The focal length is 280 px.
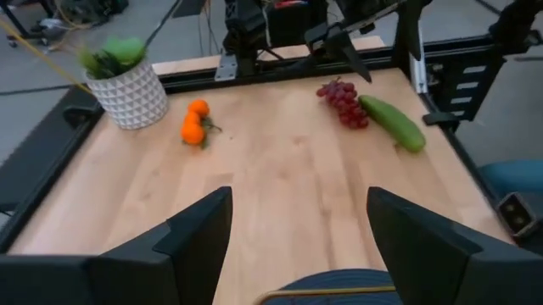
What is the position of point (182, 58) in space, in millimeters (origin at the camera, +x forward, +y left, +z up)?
(2763, 916, 982)

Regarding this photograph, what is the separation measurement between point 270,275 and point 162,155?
0.323 meters

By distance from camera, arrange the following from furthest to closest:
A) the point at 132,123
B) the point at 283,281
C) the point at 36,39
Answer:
the point at 36,39 > the point at 132,123 > the point at 283,281

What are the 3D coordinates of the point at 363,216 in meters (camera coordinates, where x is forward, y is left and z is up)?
(0.393, -0.129, -0.088)

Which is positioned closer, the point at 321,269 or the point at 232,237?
the point at 321,269

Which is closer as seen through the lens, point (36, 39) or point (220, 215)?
point (220, 215)

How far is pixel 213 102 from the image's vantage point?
64.5 cm

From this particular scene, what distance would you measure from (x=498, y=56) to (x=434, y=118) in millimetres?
296

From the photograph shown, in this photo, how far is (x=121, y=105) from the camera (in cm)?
56.3

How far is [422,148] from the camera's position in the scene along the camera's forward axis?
17.68 inches

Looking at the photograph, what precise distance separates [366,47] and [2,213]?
220.7 centimetres

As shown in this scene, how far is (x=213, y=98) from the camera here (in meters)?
0.657

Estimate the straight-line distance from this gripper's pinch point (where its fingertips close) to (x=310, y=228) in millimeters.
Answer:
297

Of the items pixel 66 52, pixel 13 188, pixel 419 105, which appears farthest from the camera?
pixel 66 52

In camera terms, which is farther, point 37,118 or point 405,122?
point 37,118

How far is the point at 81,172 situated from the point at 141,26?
152.50 inches

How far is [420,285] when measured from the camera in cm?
7.4

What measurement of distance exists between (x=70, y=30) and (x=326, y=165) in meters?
4.787

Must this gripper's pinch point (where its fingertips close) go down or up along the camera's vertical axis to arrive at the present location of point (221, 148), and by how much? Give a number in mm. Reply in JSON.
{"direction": "up", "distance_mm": 32}

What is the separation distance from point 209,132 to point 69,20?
4.730 metres

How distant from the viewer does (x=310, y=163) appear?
47.6 cm

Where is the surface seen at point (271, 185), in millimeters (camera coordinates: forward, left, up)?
(454, 4, -49)

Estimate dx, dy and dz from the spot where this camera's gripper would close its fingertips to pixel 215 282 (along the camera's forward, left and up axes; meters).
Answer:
(-0.021, 0.029, -0.022)

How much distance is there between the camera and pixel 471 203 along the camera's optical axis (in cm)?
38.5

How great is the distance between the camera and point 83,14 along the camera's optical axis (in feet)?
12.997

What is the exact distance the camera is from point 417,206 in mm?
86

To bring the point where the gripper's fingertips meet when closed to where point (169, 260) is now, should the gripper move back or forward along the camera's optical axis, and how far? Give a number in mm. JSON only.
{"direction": "back", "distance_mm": 52}
